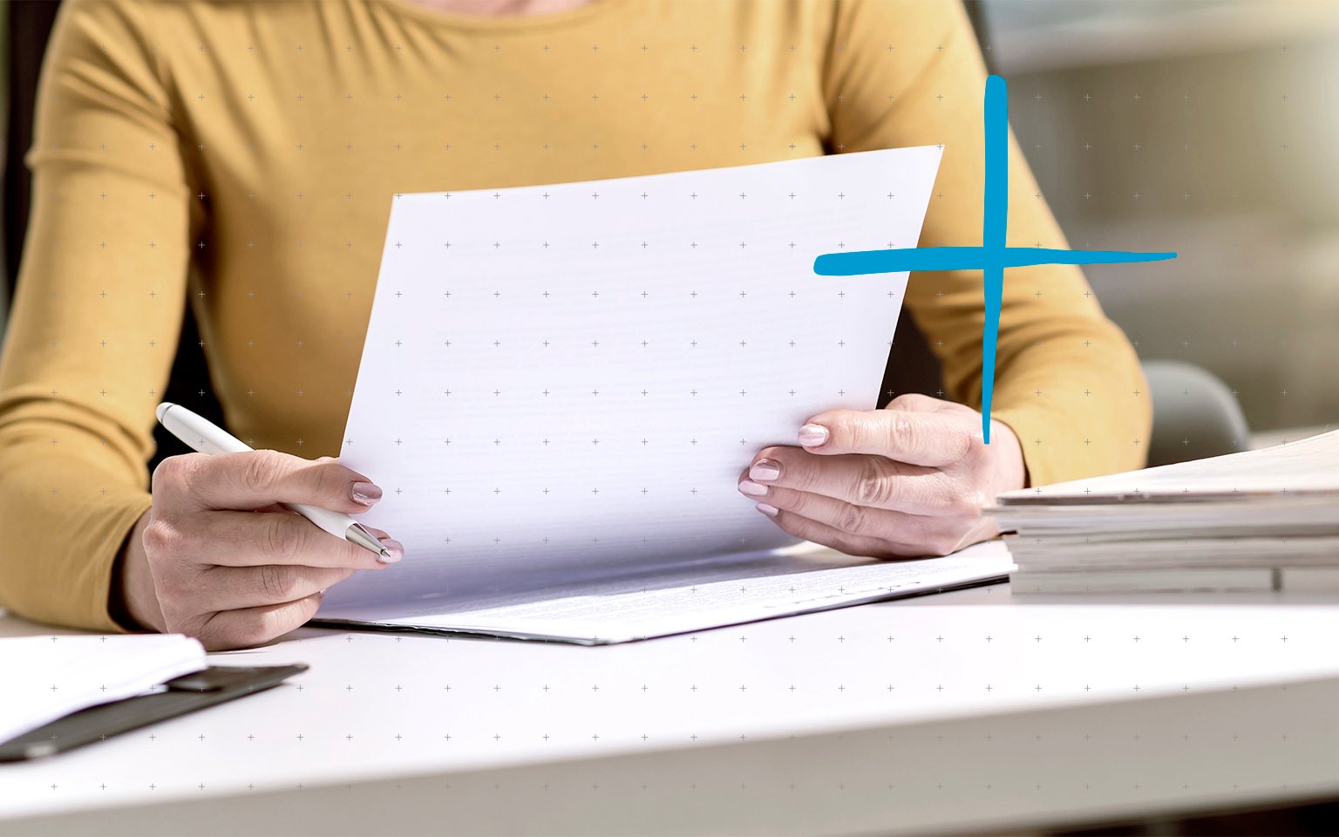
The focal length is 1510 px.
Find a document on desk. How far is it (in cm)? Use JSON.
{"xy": [617, 389], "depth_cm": 61.4}
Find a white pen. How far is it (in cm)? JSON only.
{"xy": [230, 445], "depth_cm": 64.7}
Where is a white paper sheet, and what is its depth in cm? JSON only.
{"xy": [717, 595], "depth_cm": 63.0}
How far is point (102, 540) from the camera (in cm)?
70.3
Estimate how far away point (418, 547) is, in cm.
64.4
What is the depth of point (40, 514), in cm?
73.9
